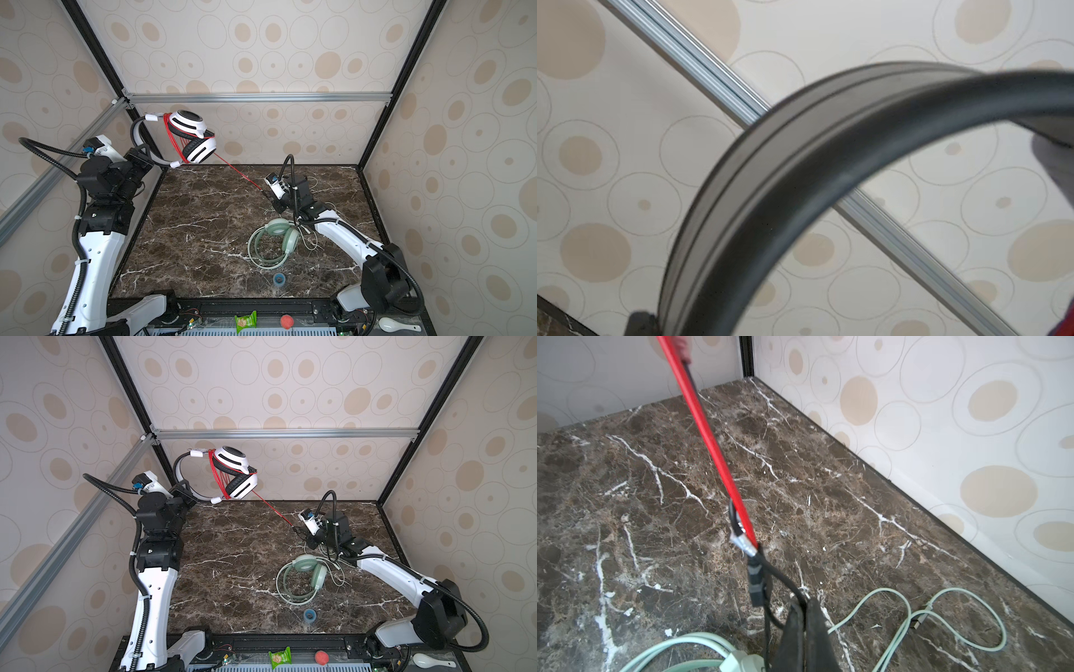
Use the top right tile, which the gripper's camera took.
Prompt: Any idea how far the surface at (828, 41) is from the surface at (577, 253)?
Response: 448 mm

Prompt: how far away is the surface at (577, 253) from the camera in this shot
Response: 606 mm

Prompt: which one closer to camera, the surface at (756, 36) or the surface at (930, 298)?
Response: the surface at (756, 36)

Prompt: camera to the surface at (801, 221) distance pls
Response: 69 mm

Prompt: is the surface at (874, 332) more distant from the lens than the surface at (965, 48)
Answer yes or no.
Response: yes

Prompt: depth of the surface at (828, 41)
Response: 521 mm

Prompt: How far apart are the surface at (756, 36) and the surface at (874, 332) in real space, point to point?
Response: 499 mm

